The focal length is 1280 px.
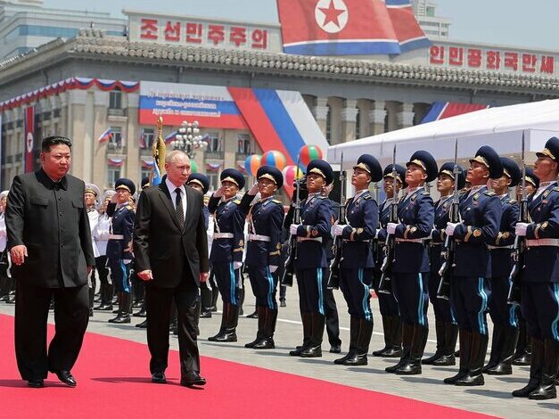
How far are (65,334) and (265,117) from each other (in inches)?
2265

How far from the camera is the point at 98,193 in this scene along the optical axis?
20515 millimetres

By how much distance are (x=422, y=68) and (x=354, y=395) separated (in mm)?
61373

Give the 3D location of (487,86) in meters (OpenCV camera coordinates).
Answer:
(11.67, -6.89, 71.94)

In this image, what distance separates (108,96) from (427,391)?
5528 cm

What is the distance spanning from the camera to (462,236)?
11282 mm

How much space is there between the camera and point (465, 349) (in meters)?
11.2

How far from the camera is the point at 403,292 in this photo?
39.3ft

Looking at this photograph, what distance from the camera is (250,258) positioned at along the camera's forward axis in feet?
46.9

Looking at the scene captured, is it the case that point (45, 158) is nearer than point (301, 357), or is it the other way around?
point (45, 158)

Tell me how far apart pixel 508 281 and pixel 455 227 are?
1.37 m

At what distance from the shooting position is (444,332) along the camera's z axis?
12813 millimetres

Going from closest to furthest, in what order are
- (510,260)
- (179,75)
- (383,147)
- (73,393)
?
(73,393)
(510,260)
(383,147)
(179,75)

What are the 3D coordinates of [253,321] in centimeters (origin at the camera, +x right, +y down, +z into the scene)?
(-37, 161, 1841)

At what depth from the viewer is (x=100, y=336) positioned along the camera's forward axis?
14.8 metres

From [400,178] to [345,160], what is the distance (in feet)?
41.8

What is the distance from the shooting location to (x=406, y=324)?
11946mm

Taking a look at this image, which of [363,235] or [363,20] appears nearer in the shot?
[363,235]

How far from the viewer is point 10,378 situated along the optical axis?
1028cm

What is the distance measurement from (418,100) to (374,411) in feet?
209

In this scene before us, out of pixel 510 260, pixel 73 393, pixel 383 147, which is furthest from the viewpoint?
pixel 383 147

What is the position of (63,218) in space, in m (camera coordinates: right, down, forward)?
(-1.68, 0.07, 9.97)

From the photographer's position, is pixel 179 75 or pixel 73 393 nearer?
pixel 73 393
